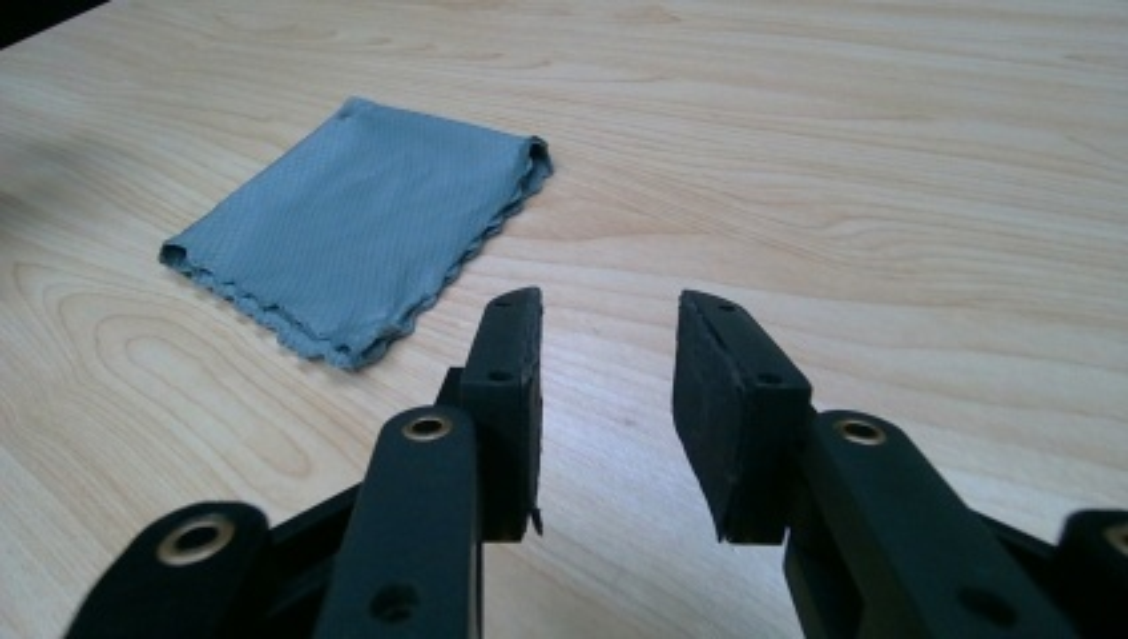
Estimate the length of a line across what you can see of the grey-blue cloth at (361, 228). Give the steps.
Actual size ~ 12.4 cm
Endpoints: (252, 315), (486, 131)
Size in pixels = sqrt((486 - 252)**2 + (315 - 131)**2) = 298 px
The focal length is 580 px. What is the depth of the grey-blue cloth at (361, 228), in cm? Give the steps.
Distance from the camera = focal length * actual size / size in pixels = 580 * 12.4 / 298 = 24.1 cm
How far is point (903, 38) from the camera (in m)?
0.268
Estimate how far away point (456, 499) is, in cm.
6.1
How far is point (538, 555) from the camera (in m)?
0.137
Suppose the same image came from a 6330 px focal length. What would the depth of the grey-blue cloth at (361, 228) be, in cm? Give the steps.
Distance from the camera = focal length * actual size / size in pixels = 6330 * 12.4 / 298 = 263.4 cm
